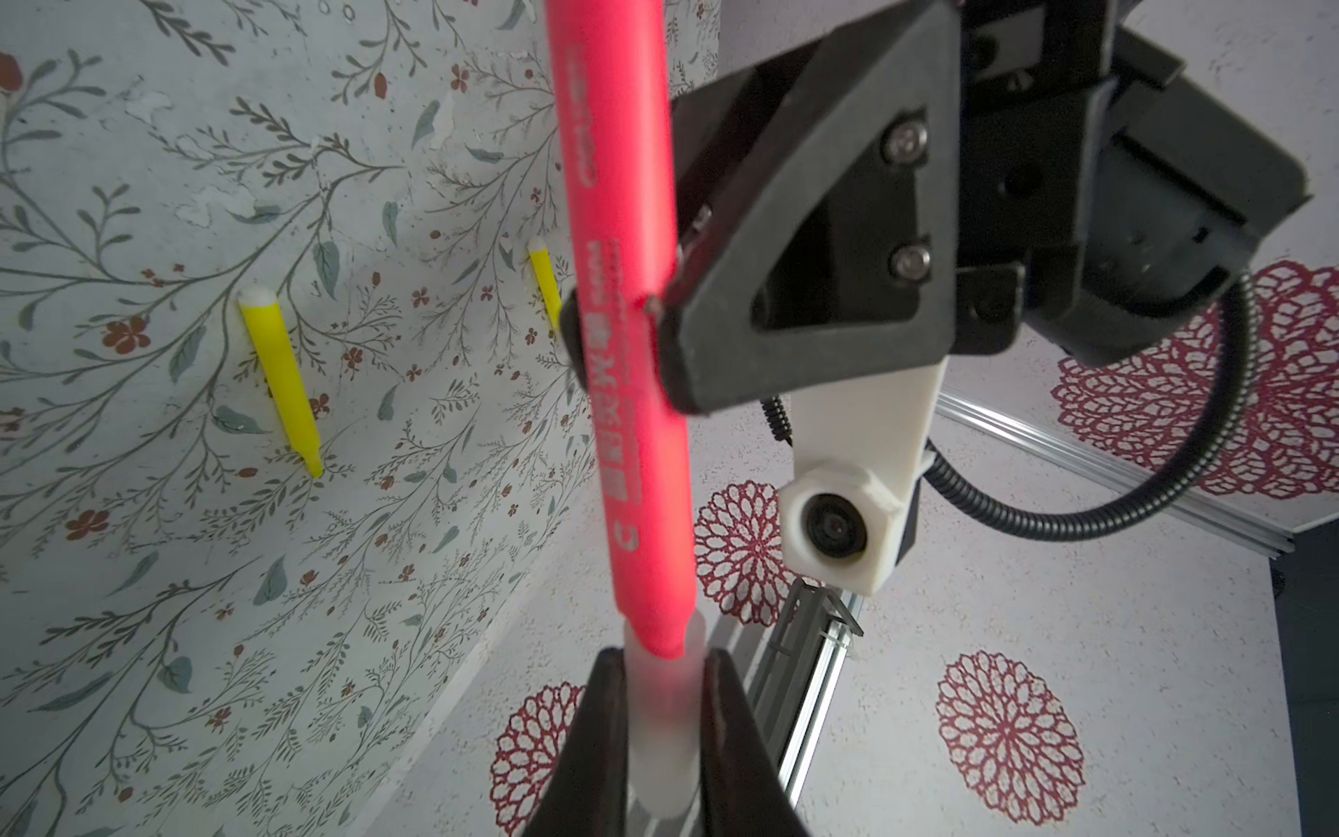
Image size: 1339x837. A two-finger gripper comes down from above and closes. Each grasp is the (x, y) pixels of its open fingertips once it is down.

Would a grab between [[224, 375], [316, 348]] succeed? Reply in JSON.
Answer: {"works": true}

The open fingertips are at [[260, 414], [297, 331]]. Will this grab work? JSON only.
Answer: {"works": false, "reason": "slips"}

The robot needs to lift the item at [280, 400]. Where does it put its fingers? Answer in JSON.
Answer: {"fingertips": [[248, 407], [318, 379]]}

